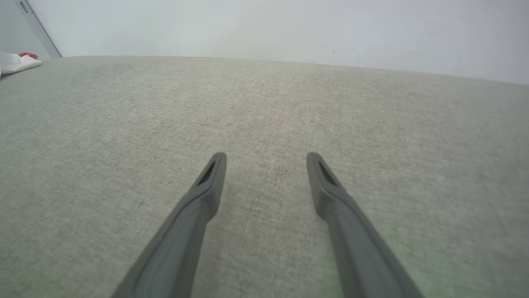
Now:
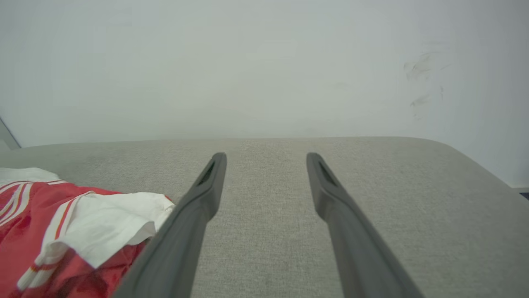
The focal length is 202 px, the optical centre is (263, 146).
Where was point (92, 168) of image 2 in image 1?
[114, 75]
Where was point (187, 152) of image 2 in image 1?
[241, 67]
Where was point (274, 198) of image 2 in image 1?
[419, 154]
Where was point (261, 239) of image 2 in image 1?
[418, 239]
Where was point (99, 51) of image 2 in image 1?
out of view
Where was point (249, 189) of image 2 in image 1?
[360, 130]
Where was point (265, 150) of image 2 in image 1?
[367, 76]
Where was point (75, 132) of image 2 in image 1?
[115, 49]
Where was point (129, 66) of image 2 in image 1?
out of view
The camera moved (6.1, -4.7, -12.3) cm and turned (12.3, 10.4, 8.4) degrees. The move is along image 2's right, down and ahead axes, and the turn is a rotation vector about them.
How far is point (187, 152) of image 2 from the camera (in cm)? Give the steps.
Match in image 1: (241, 67)
Lens distortion: small
With the camera's turn undone = (241, 67) rotated by (-12.3, -10.4, -8.4) degrees = (197, 118)
Disparity in y = 118 − 152 = -34 px
Pixels from centre = 118 − 146 = -28 px
Depth = (focal length × move down − pixels from centre × move ahead) / disparity = (202 × (-4.7) − (-28) × (-12.3)) / (-34) = (-949.4 − 344.4) / (-34) = -1293.8 / (-34) = 38.1 cm
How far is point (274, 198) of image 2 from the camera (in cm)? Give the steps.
Match in image 1: (419, 154)
Lens distortion: small
With the camera's turn undone = (419, 154) rotated by (-12.3, -10.4, -8.4) degrees = (372, 176)
Disparity in x = 372 − 274 = 98 px
Pixels from centre = 372 − 263 = 109 px
Depth = (focal length × move right − pixels from centre × move ahead) / disparity = (202 × 6.1 − 109 × (-12.3)) / 98 = (1232.2 − (-1340.7)) / 98 = 2572.9 / 98 = 26.3 cm
